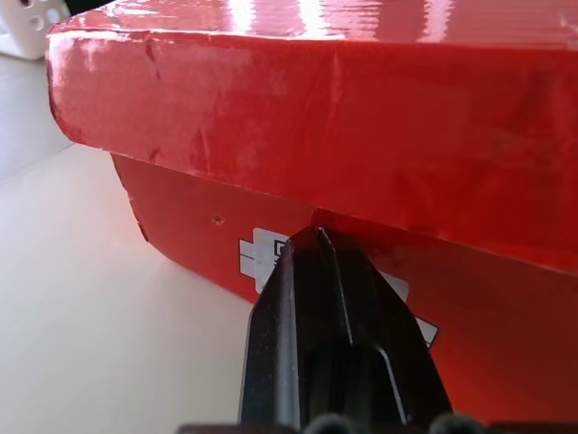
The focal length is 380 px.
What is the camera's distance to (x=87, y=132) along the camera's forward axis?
0.350 feet

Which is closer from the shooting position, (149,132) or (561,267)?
(561,267)

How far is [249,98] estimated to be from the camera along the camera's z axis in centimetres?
7.4

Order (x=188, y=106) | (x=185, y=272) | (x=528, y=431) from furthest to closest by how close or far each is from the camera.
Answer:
1. (x=185, y=272)
2. (x=188, y=106)
3. (x=528, y=431)

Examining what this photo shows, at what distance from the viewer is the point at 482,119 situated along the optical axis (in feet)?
0.202

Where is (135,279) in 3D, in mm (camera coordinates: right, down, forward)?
(-68, 28, 165)

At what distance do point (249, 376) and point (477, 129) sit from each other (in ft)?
0.182

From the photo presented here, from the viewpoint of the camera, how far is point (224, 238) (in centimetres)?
12.7

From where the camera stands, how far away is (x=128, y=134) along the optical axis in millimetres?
98

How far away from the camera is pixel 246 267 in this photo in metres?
0.129

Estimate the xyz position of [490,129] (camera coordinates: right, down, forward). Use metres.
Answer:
(0.033, -0.014, 0.062)

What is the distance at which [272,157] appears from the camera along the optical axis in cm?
7.7

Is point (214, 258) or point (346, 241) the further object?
point (214, 258)

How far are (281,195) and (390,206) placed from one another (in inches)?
0.92

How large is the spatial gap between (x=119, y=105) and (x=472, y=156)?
0.270 ft

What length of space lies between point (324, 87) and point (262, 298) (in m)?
0.043

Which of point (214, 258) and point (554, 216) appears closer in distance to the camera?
point (554, 216)

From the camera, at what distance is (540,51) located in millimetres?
57

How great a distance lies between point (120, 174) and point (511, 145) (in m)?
0.131

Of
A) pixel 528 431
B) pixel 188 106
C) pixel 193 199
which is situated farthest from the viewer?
pixel 193 199

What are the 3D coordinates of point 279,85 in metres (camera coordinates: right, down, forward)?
(-0.002, -0.024, 0.070)

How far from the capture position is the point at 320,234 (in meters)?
0.088

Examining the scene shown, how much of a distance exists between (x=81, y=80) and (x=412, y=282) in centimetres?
10.0
